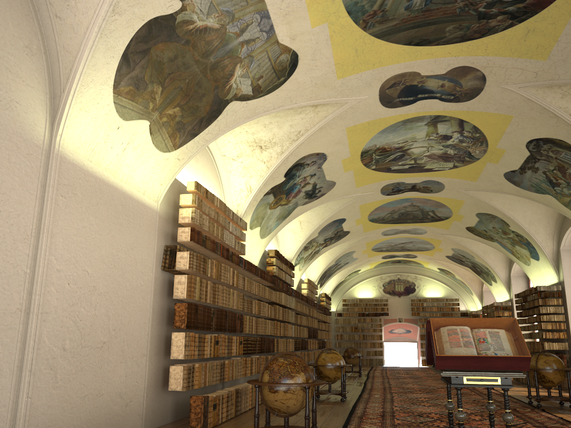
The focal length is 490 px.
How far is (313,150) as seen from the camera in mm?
13810

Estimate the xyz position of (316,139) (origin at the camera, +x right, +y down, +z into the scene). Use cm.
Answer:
(83, -227, 1325)

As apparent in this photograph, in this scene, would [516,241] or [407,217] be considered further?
[407,217]

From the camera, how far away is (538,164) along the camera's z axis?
47.4 ft

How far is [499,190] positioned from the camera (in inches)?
690

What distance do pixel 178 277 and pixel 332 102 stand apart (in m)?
5.46

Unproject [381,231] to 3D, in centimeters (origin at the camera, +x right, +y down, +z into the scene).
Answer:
(513, 41, 2636)

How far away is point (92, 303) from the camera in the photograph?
7.27m

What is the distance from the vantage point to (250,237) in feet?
50.8

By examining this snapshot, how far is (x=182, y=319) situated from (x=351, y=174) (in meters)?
9.19

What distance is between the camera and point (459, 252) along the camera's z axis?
28.7 metres

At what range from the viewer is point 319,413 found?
1146 centimetres

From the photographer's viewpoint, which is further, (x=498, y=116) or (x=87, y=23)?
(x=498, y=116)

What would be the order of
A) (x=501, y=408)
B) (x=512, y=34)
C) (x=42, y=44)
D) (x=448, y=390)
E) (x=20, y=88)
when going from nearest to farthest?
(x=20, y=88)
(x=42, y=44)
(x=448, y=390)
(x=512, y=34)
(x=501, y=408)

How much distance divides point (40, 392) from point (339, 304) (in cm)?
3309

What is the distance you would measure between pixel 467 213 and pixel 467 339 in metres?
15.3

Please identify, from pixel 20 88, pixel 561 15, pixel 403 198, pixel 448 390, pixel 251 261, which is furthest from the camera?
pixel 403 198

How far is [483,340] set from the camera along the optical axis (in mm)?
7069

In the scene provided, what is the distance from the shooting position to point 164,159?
30.3 feet

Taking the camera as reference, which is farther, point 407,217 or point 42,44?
point 407,217

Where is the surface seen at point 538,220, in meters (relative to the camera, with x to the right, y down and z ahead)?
(9.83, -0.11, 19.22)

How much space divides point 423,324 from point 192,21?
106ft

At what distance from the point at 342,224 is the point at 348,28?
1399 cm
